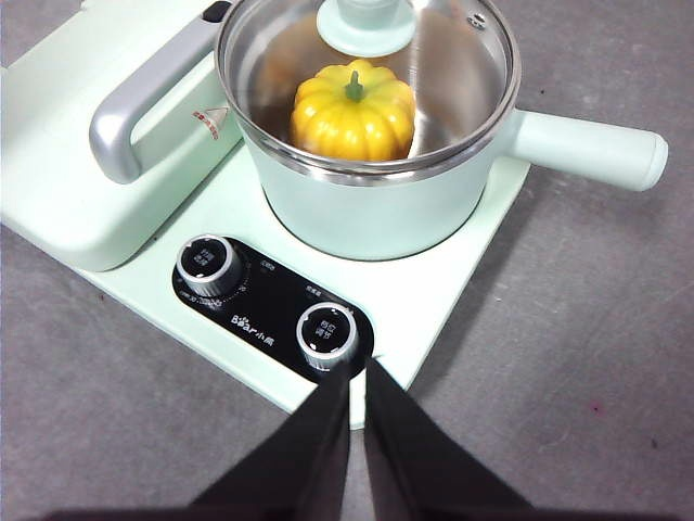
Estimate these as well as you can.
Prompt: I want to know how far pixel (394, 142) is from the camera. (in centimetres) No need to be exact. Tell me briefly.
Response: About 29 cm from the camera.

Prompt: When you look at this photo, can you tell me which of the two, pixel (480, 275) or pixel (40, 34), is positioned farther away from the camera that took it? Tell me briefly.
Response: Pixel (40, 34) is further.

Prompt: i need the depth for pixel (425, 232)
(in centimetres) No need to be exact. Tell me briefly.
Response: 29 cm or so.

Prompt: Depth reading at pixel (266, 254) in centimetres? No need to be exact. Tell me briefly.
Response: 31 cm.

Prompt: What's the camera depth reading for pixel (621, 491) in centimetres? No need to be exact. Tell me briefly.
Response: It's roughly 29 cm from the lens.

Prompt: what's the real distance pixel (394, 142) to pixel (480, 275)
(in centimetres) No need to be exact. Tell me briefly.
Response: Roughly 13 cm.

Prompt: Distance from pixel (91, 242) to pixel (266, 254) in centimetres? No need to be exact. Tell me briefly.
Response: Roughly 10 cm in a straight line.

